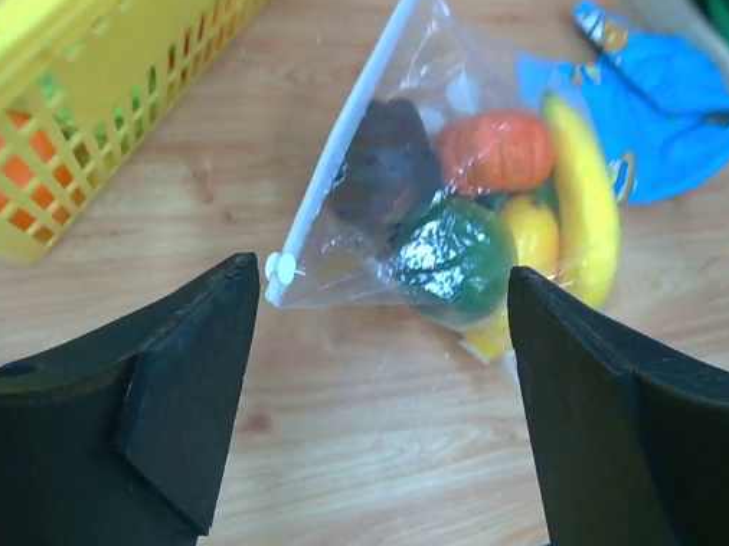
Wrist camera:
the green ball at column 453, row 258 depth value	307 mm
dist the blue cloth at column 670, row 124 to the green ball at column 453, row 258	340 mm
the green ball at column 453, row 258 span across	69 mm
camera range to the blue cloth	530 mm
